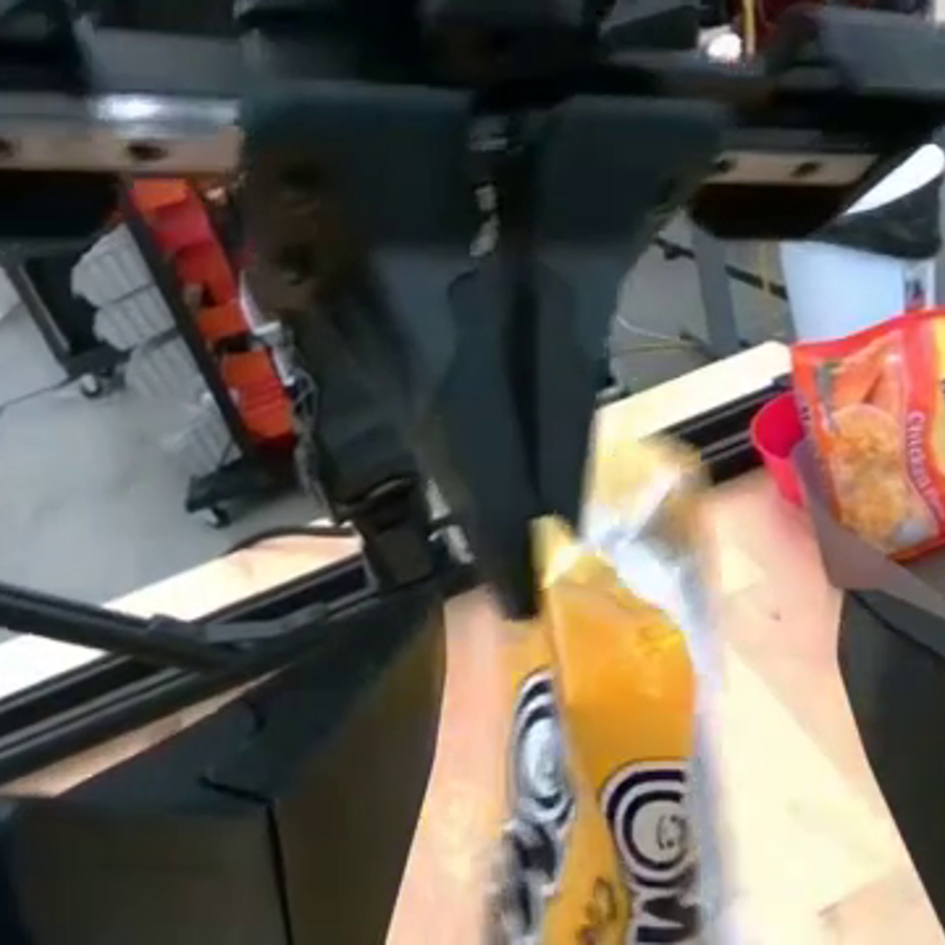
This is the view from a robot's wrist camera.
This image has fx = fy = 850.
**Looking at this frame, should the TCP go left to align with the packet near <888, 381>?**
no

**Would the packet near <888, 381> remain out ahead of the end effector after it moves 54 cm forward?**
no

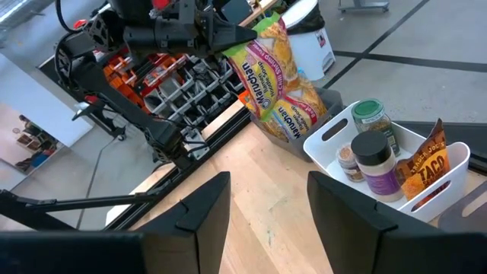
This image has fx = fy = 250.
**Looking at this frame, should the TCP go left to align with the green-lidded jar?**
no

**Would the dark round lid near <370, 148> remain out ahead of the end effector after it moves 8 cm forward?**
yes

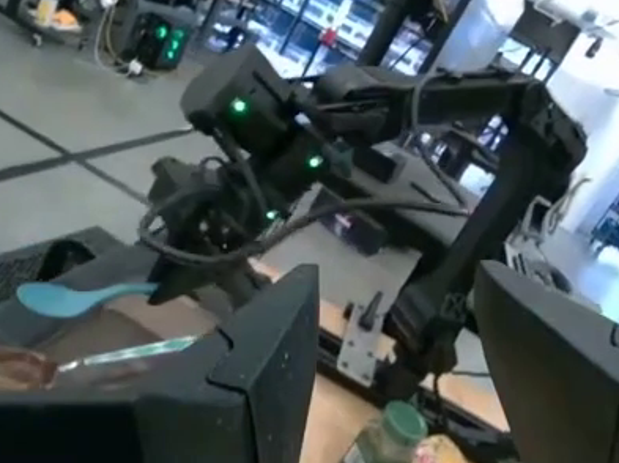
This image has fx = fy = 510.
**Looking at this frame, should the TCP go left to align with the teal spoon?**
yes

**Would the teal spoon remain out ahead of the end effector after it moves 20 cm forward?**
yes

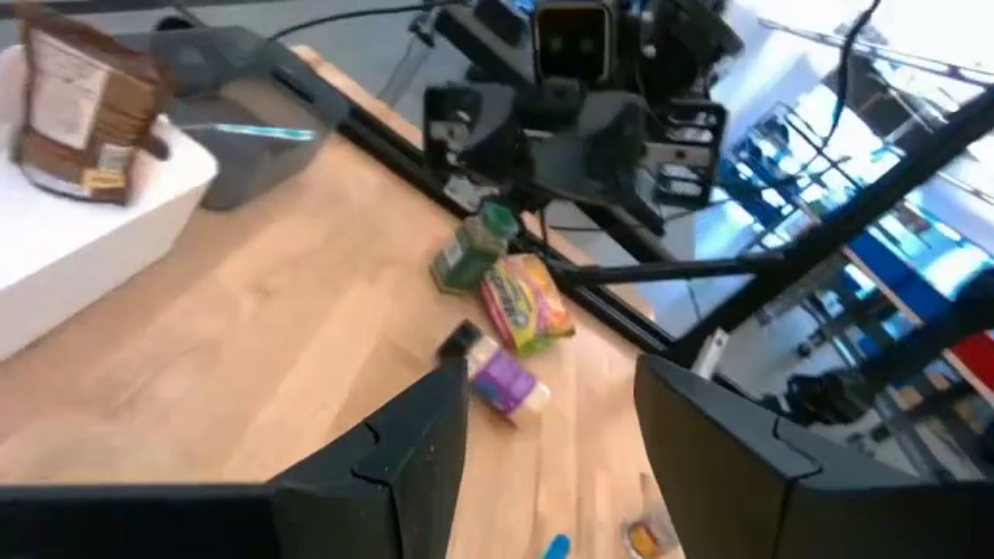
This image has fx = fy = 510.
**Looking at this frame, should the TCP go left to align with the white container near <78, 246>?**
yes

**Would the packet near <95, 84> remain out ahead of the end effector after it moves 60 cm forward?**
no

